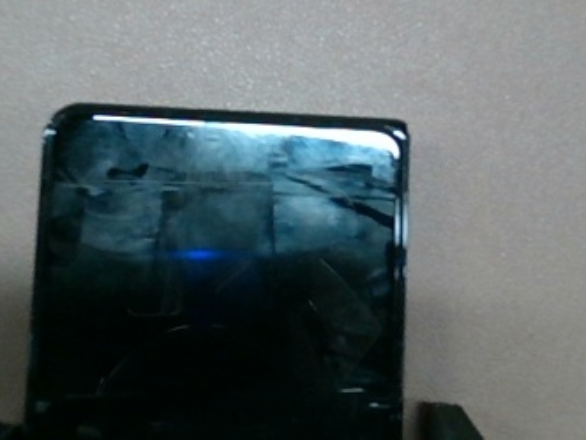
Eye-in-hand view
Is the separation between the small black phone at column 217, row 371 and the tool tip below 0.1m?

yes

